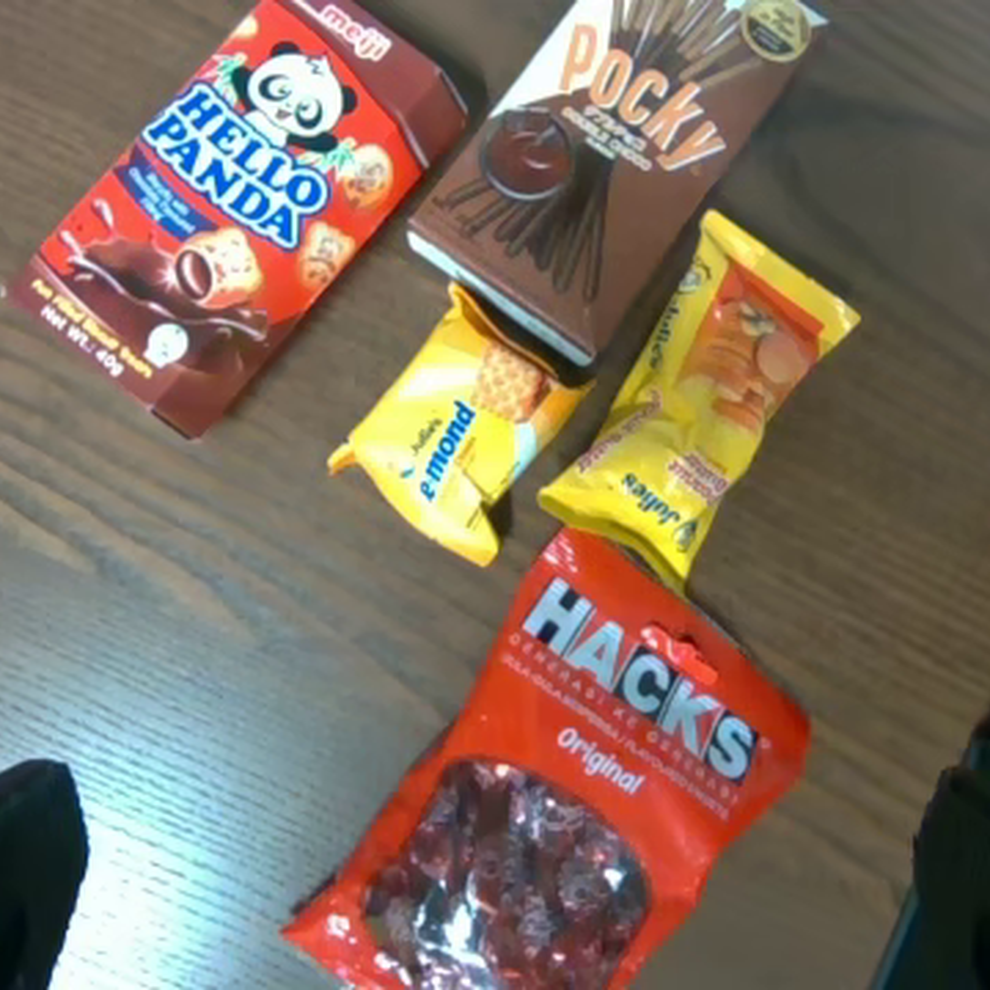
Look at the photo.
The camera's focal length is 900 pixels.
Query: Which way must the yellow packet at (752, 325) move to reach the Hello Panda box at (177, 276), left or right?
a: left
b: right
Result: a
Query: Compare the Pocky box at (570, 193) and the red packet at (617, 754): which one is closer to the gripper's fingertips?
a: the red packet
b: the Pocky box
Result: a
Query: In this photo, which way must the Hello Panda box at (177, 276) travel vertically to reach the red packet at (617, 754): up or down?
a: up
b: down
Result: b
